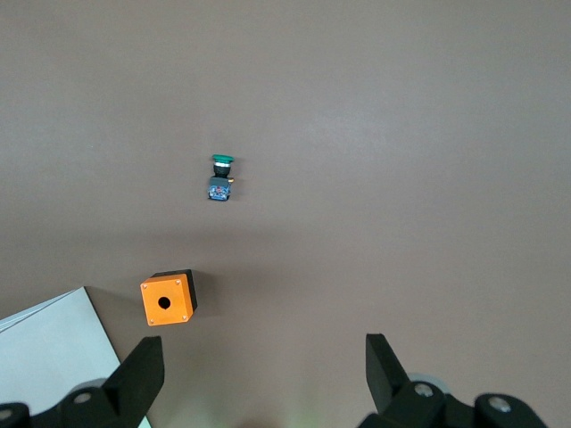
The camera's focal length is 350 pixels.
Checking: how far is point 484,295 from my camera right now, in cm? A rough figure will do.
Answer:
Maybe 64 cm.
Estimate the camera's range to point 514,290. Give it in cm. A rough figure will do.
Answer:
Its depth is about 64 cm.
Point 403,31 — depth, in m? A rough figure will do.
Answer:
I'd estimate 0.58 m.
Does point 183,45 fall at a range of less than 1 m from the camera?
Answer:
Yes.
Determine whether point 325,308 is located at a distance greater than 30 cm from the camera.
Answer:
Yes.
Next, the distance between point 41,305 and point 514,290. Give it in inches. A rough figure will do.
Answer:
I get 34 in.
